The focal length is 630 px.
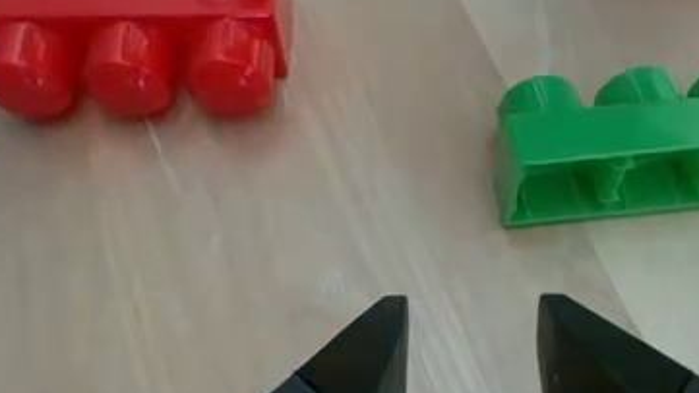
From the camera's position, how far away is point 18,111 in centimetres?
20.9

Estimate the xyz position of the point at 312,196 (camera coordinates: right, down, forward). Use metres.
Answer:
(-0.011, 0.000, 0.201)

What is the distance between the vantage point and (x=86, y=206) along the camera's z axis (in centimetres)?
20.5

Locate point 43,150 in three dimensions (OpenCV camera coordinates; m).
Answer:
(-0.100, -0.015, 0.216)

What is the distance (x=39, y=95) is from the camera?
0.204 meters

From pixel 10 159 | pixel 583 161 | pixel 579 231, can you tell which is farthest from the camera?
pixel 10 159

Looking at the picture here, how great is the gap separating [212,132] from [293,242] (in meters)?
0.050

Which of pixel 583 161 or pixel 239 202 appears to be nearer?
pixel 583 161

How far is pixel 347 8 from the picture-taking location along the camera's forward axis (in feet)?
0.778

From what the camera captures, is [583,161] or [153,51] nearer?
[583,161]

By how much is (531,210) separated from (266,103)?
9.6 cm

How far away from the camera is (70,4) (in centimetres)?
20.2

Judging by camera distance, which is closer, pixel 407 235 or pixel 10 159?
pixel 407 235

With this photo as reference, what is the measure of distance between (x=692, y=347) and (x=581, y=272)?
0.037 metres

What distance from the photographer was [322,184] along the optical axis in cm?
20.3

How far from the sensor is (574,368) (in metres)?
0.081

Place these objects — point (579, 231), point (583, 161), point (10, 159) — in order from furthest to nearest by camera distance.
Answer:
point (10, 159), point (579, 231), point (583, 161)

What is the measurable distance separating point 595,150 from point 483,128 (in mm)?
48

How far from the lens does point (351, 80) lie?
0.221m

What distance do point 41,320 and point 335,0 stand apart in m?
0.147

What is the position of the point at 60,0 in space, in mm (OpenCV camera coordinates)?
(-88, -60, 203)

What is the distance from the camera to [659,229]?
0.187 m

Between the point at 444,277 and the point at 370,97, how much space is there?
70 millimetres
